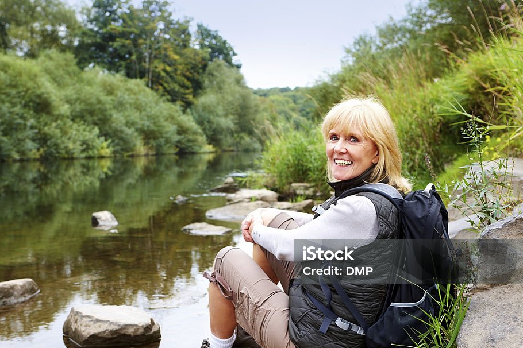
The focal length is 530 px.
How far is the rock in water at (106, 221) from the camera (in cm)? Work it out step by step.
Edges: (91, 222), (118, 222)
True size ≈ 39.1 cm
Apparent size = 118 - 91 = 27 px
Distance = focal length × true size / apparent size = 530 × 39.1 / 27 = 767.5 cm
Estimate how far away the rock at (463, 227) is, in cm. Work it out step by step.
Edges: (449, 222), (478, 222)
True size ≈ 17.8 cm
Apparent size = 478 - 449 = 29 px
Distance = focal length × true size / apparent size = 530 × 17.8 / 29 = 325.3 cm
